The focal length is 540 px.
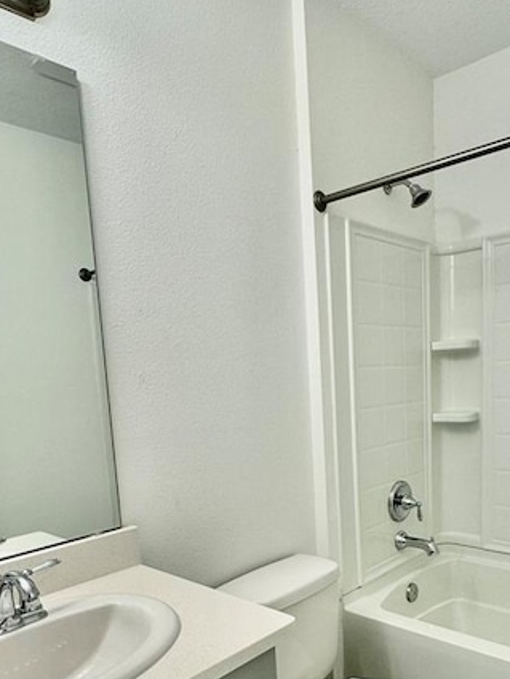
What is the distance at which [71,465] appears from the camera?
1.23 meters

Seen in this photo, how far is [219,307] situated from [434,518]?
1.40m

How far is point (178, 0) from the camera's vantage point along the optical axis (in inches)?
63.4

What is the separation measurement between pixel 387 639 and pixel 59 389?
126cm

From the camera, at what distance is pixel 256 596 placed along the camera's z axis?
1.33m

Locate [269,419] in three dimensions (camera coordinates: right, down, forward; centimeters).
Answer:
(5, 26, 167)

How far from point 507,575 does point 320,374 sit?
3.82ft

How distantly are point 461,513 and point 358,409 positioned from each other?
80 centimetres

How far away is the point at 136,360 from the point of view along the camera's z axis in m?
1.38

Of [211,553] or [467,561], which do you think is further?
[467,561]

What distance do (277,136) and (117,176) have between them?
0.60 meters

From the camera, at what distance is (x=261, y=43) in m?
1.80

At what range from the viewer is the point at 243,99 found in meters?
1.73

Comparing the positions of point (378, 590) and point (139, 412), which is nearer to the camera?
point (139, 412)

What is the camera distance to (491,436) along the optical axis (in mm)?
2153

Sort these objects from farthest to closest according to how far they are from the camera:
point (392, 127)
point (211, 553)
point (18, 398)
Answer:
point (392, 127), point (211, 553), point (18, 398)

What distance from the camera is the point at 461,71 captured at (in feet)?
7.78

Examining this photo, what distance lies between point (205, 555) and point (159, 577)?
0.92 feet

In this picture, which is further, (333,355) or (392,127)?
(392,127)

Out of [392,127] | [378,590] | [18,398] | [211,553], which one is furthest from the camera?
[392,127]

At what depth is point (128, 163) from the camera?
1441 mm

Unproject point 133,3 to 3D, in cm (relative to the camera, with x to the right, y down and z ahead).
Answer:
(-27, -75, 151)

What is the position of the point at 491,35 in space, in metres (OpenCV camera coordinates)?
(0.87, -1.05, 2.18)
